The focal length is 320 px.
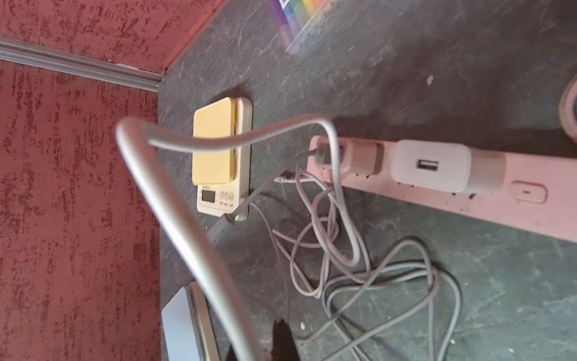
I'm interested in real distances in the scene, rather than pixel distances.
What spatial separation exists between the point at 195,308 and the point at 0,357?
38.6cm

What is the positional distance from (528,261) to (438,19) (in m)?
0.19

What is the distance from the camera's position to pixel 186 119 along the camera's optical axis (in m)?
0.67

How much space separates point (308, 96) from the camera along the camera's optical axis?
0.40m

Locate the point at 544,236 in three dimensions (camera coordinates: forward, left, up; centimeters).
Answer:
(23.7, -16.9, -3.4)

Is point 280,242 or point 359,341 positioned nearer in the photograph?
point 359,341

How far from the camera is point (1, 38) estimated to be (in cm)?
59.6

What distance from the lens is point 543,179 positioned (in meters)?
0.21

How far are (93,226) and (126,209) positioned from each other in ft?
0.27

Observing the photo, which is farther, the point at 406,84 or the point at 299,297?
the point at 299,297

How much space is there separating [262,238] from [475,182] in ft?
1.01

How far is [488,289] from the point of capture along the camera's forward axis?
10.21 inches

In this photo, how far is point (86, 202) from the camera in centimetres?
68.9

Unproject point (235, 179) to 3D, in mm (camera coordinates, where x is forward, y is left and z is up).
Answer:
(476, 83, 3)

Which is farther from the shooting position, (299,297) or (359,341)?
(299,297)

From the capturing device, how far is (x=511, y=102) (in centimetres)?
25.1

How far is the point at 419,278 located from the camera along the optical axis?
29.7 cm

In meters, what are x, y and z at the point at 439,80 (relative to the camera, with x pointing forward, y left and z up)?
(0.288, -0.128, 0.081)

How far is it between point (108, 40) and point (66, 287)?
19.99 inches

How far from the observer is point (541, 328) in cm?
23.8

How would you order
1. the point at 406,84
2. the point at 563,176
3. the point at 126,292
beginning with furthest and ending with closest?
the point at 126,292, the point at 406,84, the point at 563,176

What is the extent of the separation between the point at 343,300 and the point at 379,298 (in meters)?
0.04

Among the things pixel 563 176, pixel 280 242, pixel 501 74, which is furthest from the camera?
pixel 280 242
